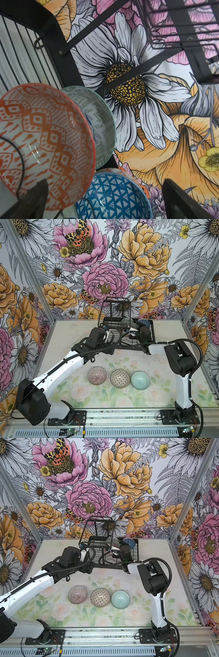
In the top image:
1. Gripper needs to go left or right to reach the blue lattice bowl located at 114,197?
right
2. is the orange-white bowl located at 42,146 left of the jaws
yes
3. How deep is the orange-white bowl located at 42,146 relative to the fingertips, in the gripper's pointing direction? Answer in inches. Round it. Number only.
3
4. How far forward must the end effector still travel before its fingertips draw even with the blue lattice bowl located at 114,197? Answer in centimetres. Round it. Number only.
8
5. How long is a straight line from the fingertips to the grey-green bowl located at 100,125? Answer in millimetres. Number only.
125
